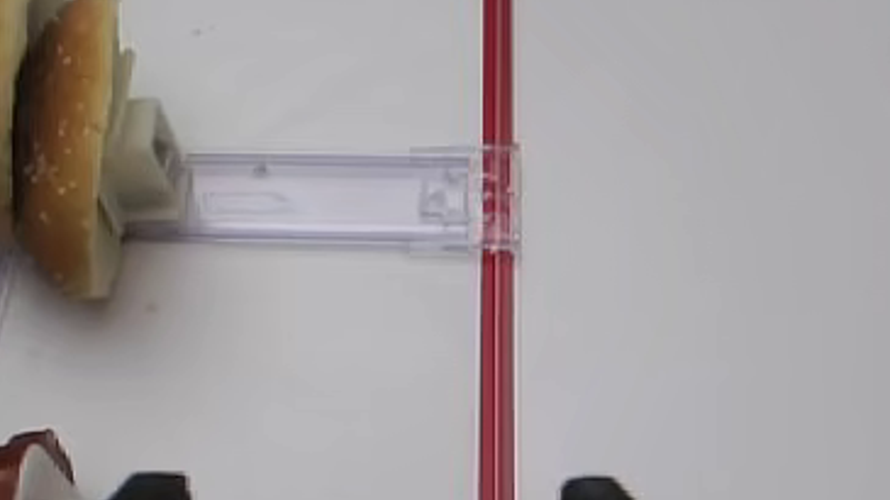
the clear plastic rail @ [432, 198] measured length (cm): 11
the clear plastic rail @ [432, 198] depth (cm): 39
